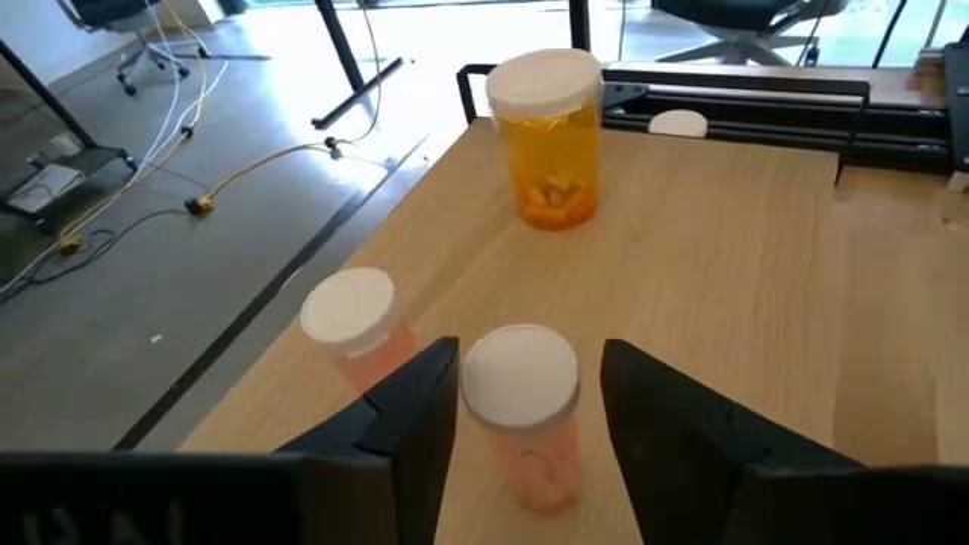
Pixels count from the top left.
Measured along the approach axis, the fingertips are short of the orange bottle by 101 millimeters.
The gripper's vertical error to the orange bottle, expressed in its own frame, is 41 millimeters up.
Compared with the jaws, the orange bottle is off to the right.
